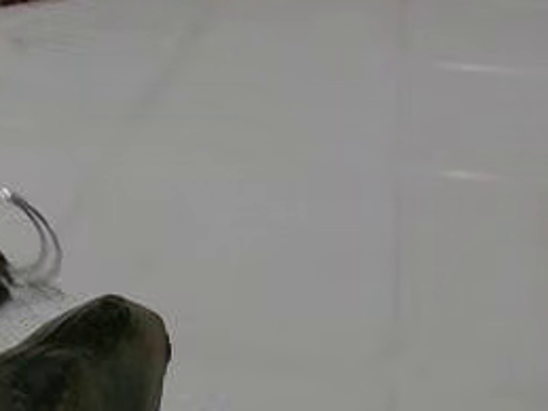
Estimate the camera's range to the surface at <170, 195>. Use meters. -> about 0.30 meters
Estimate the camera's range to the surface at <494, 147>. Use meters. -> about 0.33 meters
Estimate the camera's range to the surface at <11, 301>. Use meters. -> about 0.25 meters
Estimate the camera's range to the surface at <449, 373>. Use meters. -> about 0.21 meters
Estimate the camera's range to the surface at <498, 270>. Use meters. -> about 0.25 meters
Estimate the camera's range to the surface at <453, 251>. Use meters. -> about 0.26 meters
